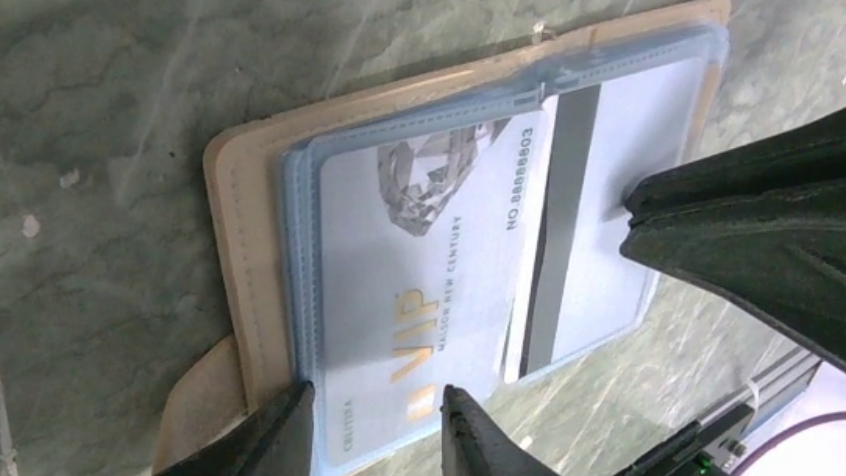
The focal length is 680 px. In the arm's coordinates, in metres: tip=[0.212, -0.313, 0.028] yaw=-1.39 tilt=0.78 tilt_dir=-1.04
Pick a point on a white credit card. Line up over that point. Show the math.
White credit card: at (430, 197)
Where the gripper would land: (346, 375)
Gap right in the picture: about 0.022 m
Gap up in the picture: about 0.039 m
Picture right, in the arm's axes = (cos(yaw), sin(yaw)) = (cos(-1.39), sin(-1.39)) = (0.180, -0.984)
Picture up, in the arm's axes = (-sin(yaw), cos(yaw)) = (0.984, 0.180)
Move = gap right * picture right + gap up * picture up = 0.022 * (0.180, -0.984) + 0.039 * (0.984, 0.180) = (0.042, -0.015) m
Goal = tip + move = (0.212, -0.313) + (0.042, -0.015) = (0.254, -0.328) m
Length of the move = sqrt(0.042^2 + (-0.015)^2) = 0.045 m
Lined up to begin with (within 0.02 m)? 0.045 >= 0.02, so no
